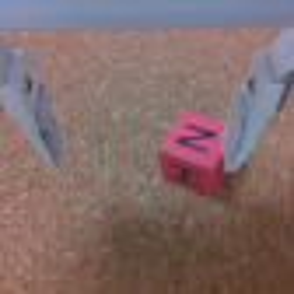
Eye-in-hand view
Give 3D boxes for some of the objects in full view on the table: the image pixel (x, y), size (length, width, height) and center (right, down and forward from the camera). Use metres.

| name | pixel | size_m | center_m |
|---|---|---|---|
| pink letter cube | [190, 155] | [0.037, 0.035, 0.035] | [0.032, 0.005, 0.231] |

